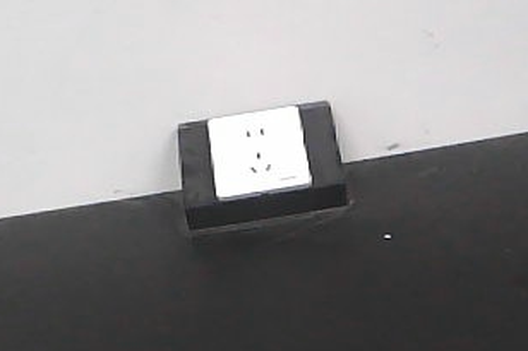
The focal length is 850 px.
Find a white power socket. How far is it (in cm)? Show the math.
Pixel: (258, 148)
Endpoints: (213, 159), (303, 145)
Size in pixels = √((303 − 213)² + (159 − 145)²) = 91 px
Physical size ≈ 8.2 cm
Depth = focal length × physical size ÷ size in pixels = 850 × 8.2 ÷ 91 = 76.6 cm
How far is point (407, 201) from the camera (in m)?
0.75
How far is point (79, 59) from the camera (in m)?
0.75
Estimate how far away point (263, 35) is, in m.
0.76
